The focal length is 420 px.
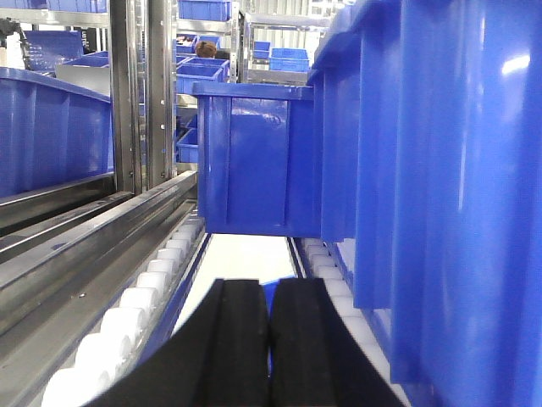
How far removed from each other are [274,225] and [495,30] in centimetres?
39.6

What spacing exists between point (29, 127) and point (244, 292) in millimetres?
578

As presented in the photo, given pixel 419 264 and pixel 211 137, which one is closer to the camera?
pixel 419 264

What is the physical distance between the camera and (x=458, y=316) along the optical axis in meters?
0.165

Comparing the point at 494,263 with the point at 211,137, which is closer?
the point at 494,263

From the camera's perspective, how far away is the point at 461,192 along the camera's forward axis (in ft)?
0.513

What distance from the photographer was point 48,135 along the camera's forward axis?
660mm

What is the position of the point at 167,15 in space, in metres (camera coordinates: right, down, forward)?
(-0.186, -0.341, 0.850)

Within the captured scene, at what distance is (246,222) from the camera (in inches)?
20.36

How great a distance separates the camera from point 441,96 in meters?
0.168

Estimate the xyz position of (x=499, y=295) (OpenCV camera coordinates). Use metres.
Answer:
(0.087, 0.040, 0.154)

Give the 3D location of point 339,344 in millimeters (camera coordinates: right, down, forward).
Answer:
(15, 31, 81)

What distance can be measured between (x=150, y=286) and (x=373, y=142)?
241 mm

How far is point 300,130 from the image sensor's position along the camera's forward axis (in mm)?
502

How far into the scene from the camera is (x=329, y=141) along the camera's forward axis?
1.296 ft

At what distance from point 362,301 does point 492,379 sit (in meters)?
0.100

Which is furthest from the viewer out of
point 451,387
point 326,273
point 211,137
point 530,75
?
point 211,137

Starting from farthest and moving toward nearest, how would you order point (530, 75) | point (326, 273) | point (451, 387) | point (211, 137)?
point (211, 137), point (326, 273), point (451, 387), point (530, 75)

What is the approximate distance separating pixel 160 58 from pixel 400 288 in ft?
2.541

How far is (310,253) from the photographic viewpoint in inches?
18.62

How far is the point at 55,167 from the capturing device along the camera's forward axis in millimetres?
699

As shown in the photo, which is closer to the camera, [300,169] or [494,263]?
[494,263]

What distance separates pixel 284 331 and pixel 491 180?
0.104 meters
